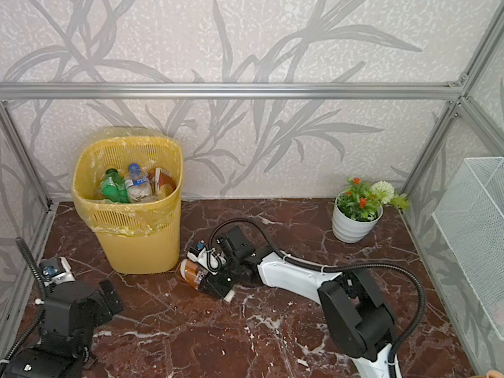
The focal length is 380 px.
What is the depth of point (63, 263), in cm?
64.7
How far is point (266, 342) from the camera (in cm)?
92.7
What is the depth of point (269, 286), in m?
0.754
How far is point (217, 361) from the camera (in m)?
0.898
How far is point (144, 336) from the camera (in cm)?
93.7
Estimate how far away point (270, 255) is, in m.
0.763
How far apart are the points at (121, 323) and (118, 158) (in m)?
0.432
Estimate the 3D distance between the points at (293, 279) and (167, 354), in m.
0.398
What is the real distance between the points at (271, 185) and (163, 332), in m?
0.590
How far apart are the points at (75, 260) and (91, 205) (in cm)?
34.0
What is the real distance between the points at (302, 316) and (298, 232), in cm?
29.6
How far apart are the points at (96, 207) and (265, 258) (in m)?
0.372
